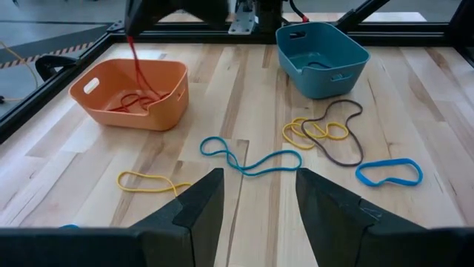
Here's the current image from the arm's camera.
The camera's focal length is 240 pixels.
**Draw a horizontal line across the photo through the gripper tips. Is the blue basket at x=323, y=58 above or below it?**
In the photo, the blue basket at x=323, y=58 is above the gripper tips.

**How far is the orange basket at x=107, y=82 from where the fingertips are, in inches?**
Approximately 14.6 inches.

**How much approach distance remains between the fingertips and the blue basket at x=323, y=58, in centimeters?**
About 37.3 centimeters.

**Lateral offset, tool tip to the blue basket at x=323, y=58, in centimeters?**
14.6 centimeters to the right, more or less.

